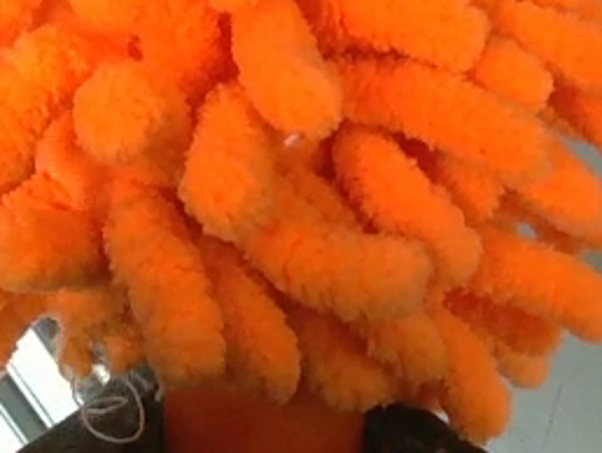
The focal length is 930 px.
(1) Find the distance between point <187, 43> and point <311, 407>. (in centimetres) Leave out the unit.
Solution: 4
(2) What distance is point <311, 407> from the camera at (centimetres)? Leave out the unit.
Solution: 10
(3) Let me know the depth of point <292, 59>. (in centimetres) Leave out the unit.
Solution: 9
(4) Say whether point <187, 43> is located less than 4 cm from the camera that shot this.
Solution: no
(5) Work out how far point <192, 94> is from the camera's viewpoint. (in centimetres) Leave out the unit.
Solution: 9
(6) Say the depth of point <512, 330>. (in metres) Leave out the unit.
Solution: 0.12
